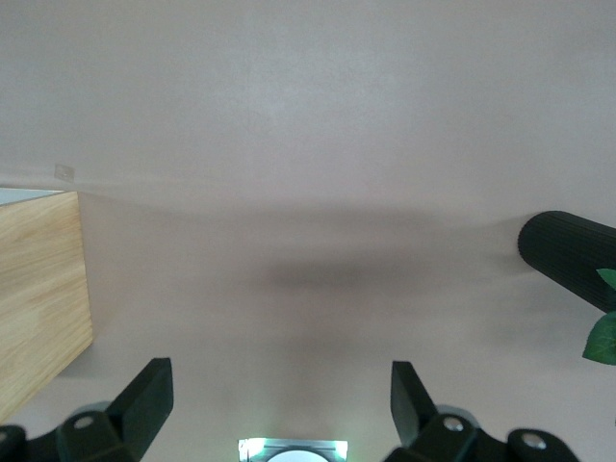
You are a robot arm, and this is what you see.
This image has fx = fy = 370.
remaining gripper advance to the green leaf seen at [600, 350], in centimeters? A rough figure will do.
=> Only counting the approach direction, the green leaf seen at [600, 350] is forward of the fingertip plane by 17 centimeters.
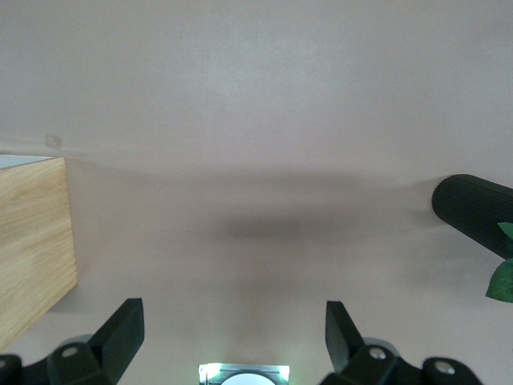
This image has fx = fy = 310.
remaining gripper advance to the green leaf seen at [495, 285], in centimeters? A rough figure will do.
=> Only counting the approach direction, the green leaf seen at [495, 285] is forward of the fingertip plane by 18 centimeters.
